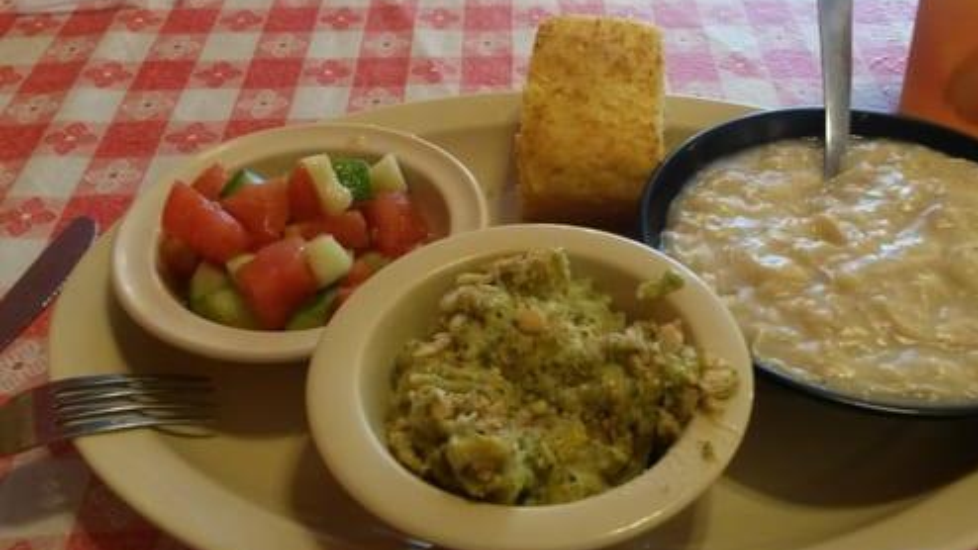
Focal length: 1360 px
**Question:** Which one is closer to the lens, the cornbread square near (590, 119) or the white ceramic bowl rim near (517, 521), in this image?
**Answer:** The white ceramic bowl rim

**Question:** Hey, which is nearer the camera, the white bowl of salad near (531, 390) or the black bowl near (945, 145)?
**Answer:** The white bowl of salad

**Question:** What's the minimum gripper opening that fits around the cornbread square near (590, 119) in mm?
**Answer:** 47 millimeters

